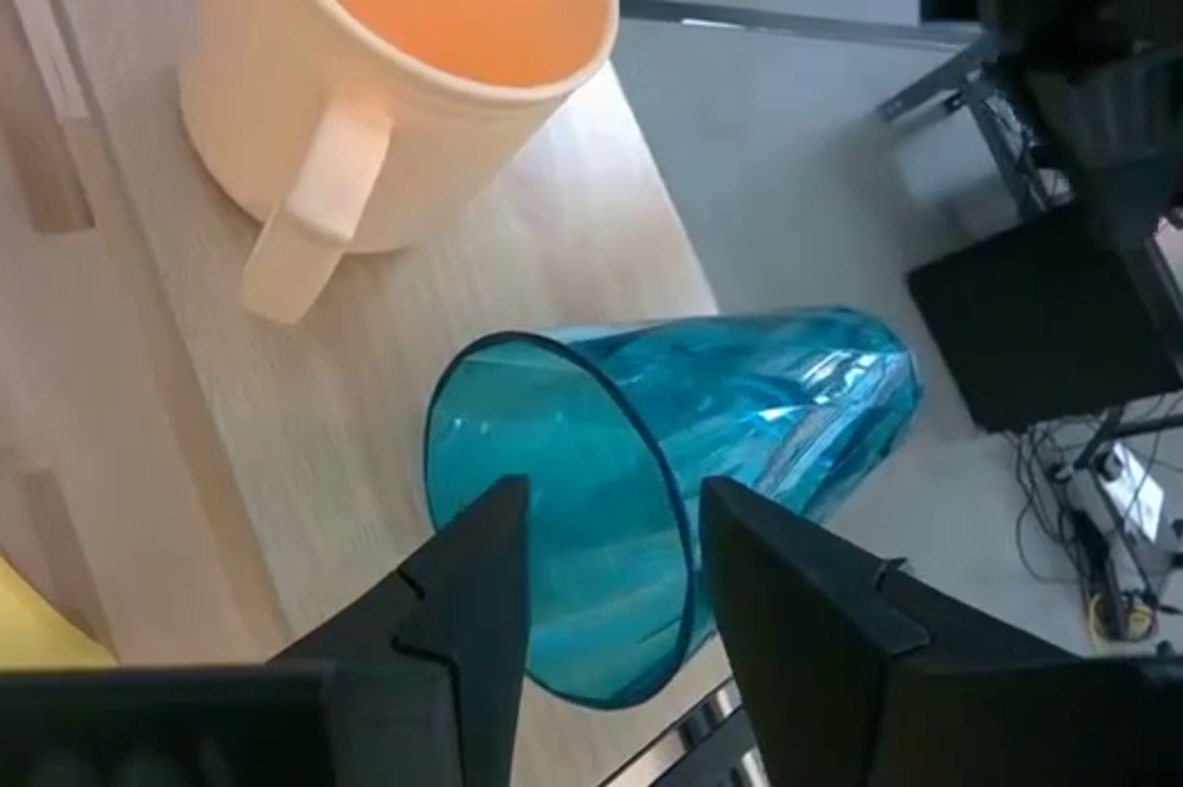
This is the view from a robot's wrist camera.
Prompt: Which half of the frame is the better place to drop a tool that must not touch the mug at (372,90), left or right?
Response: right

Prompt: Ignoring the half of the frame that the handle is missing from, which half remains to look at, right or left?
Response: left

